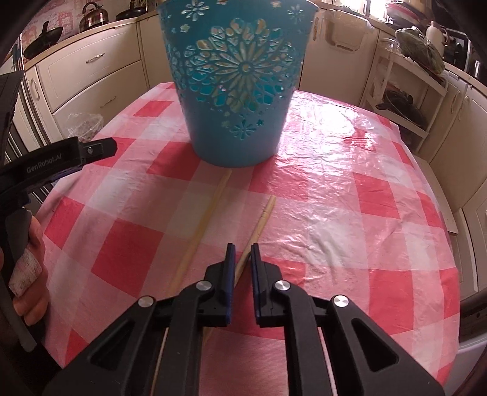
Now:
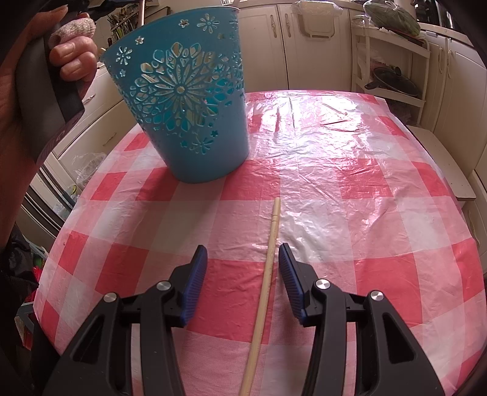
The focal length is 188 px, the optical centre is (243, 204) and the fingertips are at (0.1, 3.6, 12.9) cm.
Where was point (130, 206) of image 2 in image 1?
[140, 178]
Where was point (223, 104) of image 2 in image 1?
[279, 96]
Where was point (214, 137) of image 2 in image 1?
[258, 125]
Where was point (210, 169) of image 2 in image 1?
[242, 157]
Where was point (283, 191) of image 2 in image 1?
[311, 194]
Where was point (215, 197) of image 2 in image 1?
[243, 186]
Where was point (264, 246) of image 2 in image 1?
[294, 245]
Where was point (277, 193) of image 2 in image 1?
[305, 195]
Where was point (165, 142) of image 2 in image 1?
[201, 116]
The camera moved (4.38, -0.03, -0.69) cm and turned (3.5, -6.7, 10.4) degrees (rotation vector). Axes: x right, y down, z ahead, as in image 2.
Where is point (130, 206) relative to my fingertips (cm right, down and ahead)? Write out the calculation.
Same point in image 1: (140, 178)
Lens distortion: too large to triangulate
Depth by eye ~ 19.0 cm
Right of the camera ~ -13.1 cm
Down from the camera ~ 0.3 cm
From the fingertips = (right, down, depth) - fingertips = (-13.1, 0.3, 19.0) - (0.1, 3.6, 12.9) = (-13.2, -3.3, 6.1) cm
Would the fingertips close on that exact spot? no
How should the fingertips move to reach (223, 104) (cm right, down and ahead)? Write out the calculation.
Same point in image 1: (279, 96)
Lens distortion: too large to triangulate
Depth by eye ~ 13.7 cm
Right of the camera ~ -1.7 cm
Down from the camera ~ -8.2 cm
From the fingertips = (right, down, depth) - fingertips = (-1.7, -8.2, 13.7) - (0.1, 3.6, 12.9) = (-1.8, -11.8, 0.8) cm
Would the fingertips close on that exact spot? no
